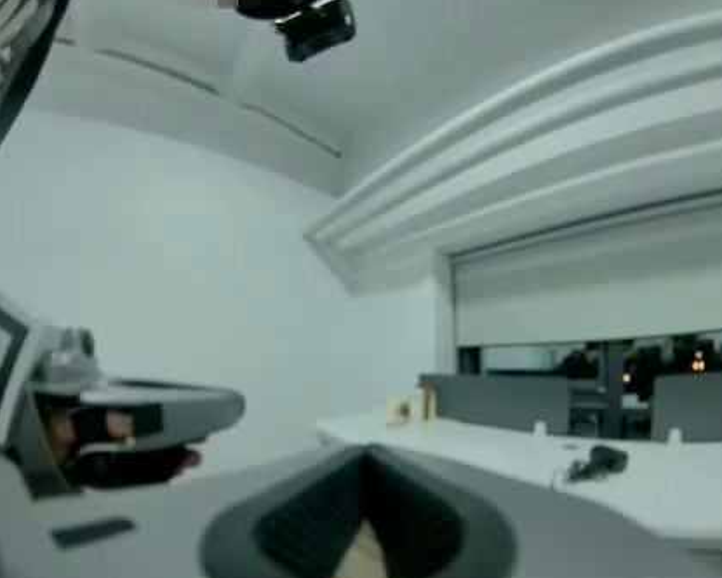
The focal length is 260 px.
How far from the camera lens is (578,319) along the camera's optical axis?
108.6 cm

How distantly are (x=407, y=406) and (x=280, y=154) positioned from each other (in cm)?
212.9

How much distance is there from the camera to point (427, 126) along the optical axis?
5.810 ft

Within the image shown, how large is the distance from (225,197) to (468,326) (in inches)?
72.04

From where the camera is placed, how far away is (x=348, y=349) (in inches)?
80.54

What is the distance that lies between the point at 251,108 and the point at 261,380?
2246 mm

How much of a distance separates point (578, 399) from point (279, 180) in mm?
2445

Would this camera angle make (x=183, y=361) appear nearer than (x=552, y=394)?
No

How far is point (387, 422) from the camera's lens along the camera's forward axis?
1.244 meters

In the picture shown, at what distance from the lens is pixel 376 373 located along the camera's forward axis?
1841 millimetres

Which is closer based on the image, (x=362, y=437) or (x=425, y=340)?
(x=362, y=437)

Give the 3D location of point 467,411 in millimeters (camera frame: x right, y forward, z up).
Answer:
(536, 1170, -608)

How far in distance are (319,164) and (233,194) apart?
2.972ft

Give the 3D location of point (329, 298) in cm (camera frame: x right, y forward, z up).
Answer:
(-24.5, 203.8, -7.3)

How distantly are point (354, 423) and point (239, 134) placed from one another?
219.6 cm

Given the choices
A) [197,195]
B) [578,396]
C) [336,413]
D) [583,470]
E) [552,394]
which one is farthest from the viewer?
[336,413]

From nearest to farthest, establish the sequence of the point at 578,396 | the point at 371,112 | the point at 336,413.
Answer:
the point at 578,396
the point at 336,413
the point at 371,112

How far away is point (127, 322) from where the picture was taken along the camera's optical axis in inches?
44.52

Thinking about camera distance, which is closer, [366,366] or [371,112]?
[366,366]

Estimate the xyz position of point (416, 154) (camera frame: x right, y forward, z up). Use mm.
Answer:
(258, 1168, 638)

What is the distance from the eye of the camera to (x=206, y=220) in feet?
5.052

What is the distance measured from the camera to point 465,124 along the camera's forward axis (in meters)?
0.964

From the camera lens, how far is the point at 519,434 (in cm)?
93.2
